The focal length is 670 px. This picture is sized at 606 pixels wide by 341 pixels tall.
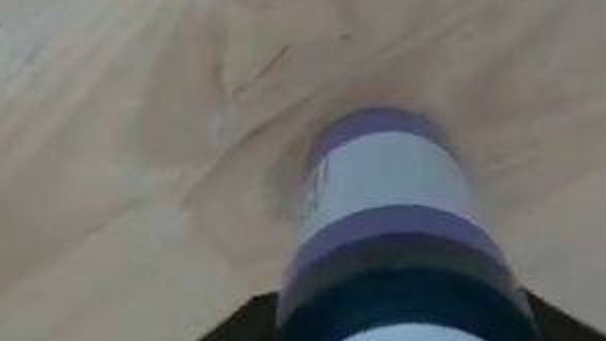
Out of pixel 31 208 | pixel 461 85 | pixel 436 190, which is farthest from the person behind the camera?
pixel 31 208

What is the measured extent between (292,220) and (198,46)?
0.046 metres

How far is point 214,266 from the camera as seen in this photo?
16.7 centimetres

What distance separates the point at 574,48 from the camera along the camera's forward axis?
13.8cm

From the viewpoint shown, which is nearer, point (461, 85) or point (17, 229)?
point (461, 85)

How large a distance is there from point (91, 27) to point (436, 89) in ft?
0.252

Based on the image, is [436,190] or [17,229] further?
[17,229]

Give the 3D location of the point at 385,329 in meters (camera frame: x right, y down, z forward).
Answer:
(0.009, 0.017, 0.072)

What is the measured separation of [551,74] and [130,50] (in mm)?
92

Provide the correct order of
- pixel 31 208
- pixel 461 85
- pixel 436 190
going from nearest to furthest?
pixel 436 190
pixel 461 85
pixel 31 208

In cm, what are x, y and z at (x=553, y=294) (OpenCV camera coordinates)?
(6.1, 3.0, 16.0)

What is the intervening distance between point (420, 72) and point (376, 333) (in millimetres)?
83

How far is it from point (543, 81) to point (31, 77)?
0.114 m

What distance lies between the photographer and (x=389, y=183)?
9.9cm

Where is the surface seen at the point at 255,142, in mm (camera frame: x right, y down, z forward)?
(-11, -6, 154)

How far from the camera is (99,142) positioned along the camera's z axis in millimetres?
158

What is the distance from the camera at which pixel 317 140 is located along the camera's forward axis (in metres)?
0.149

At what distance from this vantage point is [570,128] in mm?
145

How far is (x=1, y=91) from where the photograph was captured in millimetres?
156

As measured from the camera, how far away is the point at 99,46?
14.9 cm

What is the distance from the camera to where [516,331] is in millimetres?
75

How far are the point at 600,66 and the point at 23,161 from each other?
0.437 feet
